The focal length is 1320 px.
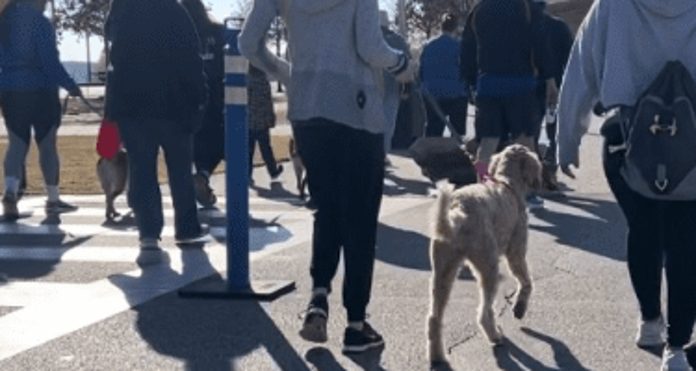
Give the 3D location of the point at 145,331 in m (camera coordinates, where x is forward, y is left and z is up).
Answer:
(7.16, 1.09, -0.79)

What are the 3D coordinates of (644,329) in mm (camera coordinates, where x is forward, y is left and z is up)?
(6357, -1457, -704)

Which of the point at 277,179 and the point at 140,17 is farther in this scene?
the point at 277,179

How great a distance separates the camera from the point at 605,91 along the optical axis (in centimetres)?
585

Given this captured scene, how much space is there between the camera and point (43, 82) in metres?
11.4

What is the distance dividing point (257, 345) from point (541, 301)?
193 cm

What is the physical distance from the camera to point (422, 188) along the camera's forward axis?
1432 centimetres

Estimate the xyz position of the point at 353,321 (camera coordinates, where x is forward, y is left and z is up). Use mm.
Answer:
(6611, -29, -687)

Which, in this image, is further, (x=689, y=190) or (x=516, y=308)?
(x=516, y=308)

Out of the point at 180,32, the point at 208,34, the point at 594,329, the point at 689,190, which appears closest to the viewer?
the point at 689,190

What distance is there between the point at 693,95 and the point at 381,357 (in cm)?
201

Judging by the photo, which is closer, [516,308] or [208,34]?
[516,308]

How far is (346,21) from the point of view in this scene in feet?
21.2

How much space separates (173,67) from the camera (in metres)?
9.51

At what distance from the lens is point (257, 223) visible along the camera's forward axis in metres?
11.6

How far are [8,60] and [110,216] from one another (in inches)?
63.5

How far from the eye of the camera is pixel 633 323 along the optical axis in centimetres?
701

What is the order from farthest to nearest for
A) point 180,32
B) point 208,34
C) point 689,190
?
point 208,34
point 180,32
point 689,190

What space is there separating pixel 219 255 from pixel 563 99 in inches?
170

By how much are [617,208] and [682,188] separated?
6415 mm

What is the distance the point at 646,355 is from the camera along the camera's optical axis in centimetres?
630

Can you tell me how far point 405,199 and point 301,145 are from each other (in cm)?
678

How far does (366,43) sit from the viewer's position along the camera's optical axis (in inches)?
254
